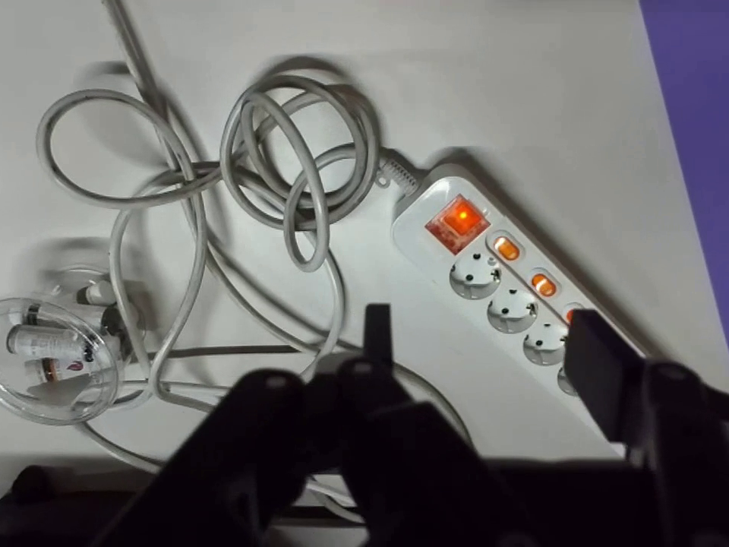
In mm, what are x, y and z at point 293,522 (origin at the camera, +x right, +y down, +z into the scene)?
(-76, 267, 599)

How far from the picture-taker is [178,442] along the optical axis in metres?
0.562

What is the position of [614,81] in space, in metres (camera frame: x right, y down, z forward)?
(0.175, -0.134, 0.385)

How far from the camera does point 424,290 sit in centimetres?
46.7

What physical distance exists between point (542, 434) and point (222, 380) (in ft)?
1.006

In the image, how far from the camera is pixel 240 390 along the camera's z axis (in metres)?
0.114

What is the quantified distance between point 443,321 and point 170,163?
0.255m

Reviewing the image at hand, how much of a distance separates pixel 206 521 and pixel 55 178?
368 millimetres

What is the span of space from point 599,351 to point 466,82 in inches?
11.68

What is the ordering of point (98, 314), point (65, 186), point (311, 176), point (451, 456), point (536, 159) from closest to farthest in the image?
point (451, 456)
point (311, 176)
point (65, 186)
point (536, 159)
point (98, 314)

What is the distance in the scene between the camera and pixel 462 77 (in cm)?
39.3

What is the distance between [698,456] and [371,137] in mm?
338

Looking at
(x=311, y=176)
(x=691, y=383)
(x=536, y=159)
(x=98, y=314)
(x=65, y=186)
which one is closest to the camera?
(x=691, y=383)

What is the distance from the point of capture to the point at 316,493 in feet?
1.879

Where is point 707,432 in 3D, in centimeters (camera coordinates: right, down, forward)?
(5.9, 2.7, 9.4)

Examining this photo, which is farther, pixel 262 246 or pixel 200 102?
pixel 262 246

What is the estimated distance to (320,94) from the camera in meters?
0.373

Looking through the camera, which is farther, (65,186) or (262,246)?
(262,246)

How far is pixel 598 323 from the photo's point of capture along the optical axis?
151 mm

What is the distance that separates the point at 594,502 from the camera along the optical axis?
0.284ft

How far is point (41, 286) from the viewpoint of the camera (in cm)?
49.7

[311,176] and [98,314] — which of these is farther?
[98,314]

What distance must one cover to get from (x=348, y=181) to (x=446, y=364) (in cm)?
18.9
